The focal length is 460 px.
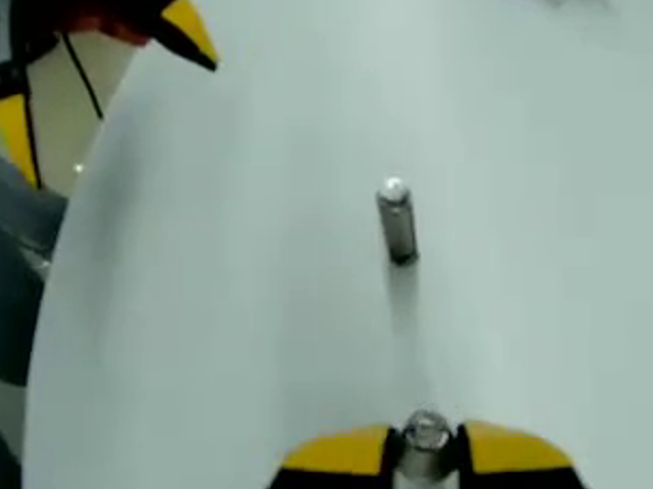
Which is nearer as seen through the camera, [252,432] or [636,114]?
[252,432]

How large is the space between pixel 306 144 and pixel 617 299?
0.701 ft

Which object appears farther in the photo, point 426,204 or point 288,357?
point 426,204

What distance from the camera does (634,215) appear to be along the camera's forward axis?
0.216m

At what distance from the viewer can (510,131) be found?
26.5 cm

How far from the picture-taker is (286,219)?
0.268 m

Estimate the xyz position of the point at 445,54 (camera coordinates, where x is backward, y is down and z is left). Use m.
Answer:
(-0.317, -0.147, -0.088)

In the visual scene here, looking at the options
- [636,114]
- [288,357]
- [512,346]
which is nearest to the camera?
[512,346]

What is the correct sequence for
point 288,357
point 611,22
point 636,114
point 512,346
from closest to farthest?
point 512,346 < point 288,357 < point 636,114 < point 611,22

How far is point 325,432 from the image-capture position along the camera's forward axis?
0.201 m

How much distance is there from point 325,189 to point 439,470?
0.194 metres

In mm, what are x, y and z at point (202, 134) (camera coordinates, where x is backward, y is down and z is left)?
(-327, -81, 96)

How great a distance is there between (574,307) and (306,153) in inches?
7.45

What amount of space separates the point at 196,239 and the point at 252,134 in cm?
8.8

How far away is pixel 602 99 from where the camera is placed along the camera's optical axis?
0.264 meters

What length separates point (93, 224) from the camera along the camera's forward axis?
0.307m

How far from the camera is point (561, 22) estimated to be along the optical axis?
31.7 centimetres

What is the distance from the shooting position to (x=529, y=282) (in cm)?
21.4

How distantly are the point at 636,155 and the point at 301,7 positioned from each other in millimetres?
330

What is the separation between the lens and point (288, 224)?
26.6cm

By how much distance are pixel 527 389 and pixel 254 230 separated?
0.175m

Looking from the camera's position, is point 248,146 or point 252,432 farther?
point 248,146

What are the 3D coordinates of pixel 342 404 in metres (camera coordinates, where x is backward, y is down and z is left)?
(-0.206, 0.076, -0.005)
